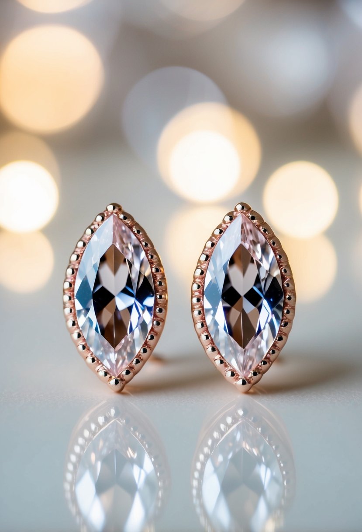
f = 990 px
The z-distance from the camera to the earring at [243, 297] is 6.3 centimeters.
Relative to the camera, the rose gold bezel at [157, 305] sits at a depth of 6.4 centimeters.
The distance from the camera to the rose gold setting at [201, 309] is 6.4 centimeters.
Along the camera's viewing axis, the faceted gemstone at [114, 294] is 6.4 centimeters out.
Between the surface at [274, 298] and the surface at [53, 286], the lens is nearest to the surface at [274, 298].
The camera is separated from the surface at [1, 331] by 7.5 centimeters.
